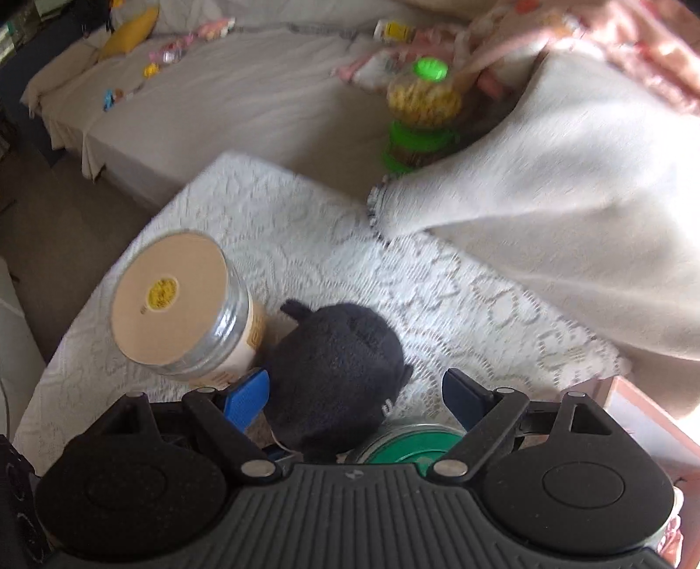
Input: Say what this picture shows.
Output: A black gripper reaches over a lace-covered surface holding a dark plush item and some lidded containers, with a beige-covered bed or couch behind.
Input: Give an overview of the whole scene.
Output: A dark, round plush item sits on a white lace-patterned cloth beside a jar with a peach-coloured lid and a container with a green lid, with a black gripper in the foreground. Pale fabric hangs down on the right. Behind is a beige-covered bed or couch with small colourful items and a yellow cushion on it.
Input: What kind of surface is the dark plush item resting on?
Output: A white, lace-patterned cloth
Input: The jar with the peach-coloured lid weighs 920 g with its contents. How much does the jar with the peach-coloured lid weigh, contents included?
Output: It weighs 920 g with its contents.
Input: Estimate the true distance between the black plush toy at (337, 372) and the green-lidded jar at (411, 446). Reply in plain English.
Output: Close to 1.9 inches.
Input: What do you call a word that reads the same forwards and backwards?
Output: A palindrome
